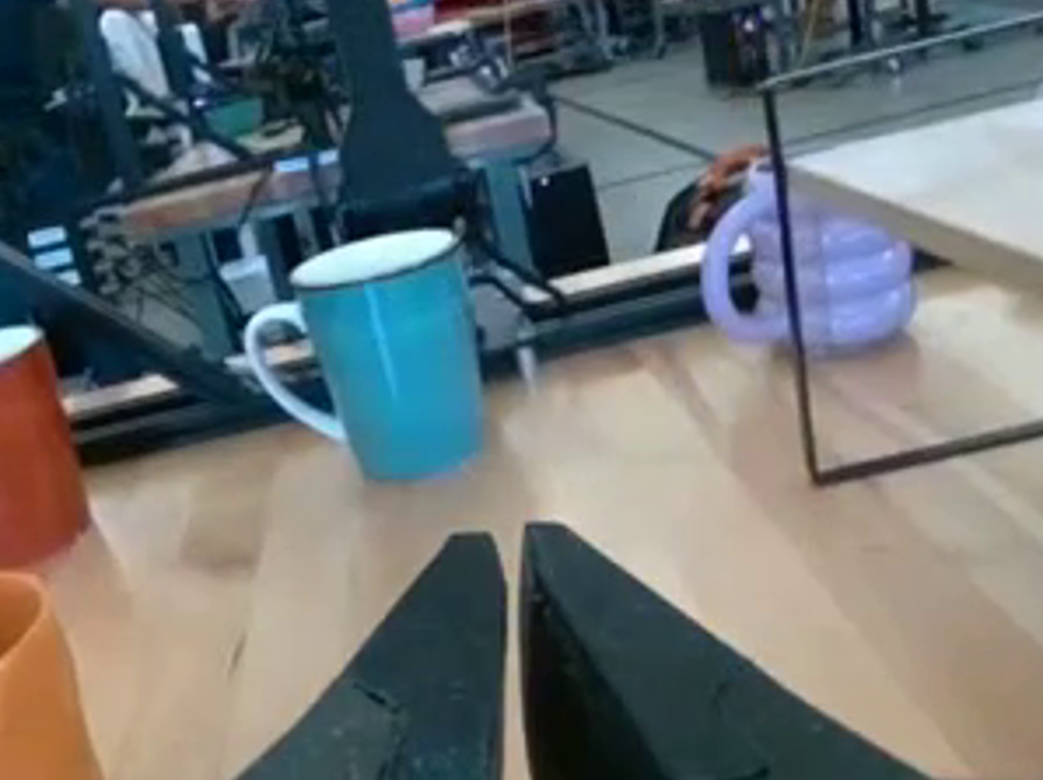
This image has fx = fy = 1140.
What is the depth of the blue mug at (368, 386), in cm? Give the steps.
Real size ≈ 13.2 cm
Edges: (345, 245), (383, 477)
Size in the image = √((383 − 345)² + (477 − 245)²) = 235 px
Distance = focal length × real size / size in the image = 1140 × 13.2 / 235 = 64.0 cm
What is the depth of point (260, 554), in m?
0.594
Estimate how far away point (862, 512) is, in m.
0.495
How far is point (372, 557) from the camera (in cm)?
56.5
